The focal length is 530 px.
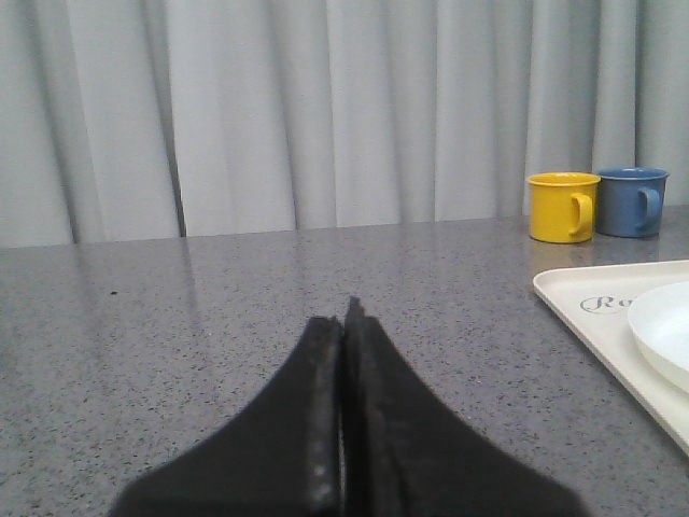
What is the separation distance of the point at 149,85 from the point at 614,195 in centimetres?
57.2

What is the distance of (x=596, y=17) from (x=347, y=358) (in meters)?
0.705

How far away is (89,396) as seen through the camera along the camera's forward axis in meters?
0.339

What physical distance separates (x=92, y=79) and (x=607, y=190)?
62.8 cm

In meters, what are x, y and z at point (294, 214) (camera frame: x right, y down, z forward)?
(-0.071, -0.027, 0.729)

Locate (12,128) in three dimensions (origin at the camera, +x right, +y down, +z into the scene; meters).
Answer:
(-0.421, -0.134, 0.674)

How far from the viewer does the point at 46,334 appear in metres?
0.443

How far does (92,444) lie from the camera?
290 mm

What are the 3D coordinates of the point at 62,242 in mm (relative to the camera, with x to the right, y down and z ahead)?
(-385, 11, 725)

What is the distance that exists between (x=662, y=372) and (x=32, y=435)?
0.357 m

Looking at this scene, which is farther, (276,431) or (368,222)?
(368,222)

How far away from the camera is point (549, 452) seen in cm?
25.7

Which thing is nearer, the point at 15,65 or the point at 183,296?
the point at 183,296

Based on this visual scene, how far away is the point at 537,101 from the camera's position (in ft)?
2.213

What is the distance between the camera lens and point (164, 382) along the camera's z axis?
1.145ft

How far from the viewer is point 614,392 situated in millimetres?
301

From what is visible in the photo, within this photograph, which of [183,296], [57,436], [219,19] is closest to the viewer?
[57,436]

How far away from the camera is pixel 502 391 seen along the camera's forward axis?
1.018ft

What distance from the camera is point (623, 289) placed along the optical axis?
440 mm

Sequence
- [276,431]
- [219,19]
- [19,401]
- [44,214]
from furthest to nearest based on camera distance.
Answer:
[44,214]
[219,19]
[19,401]
[276,431]

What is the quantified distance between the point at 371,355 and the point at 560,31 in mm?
671

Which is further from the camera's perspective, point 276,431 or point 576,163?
point 576,163

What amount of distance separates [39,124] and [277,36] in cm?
32.4
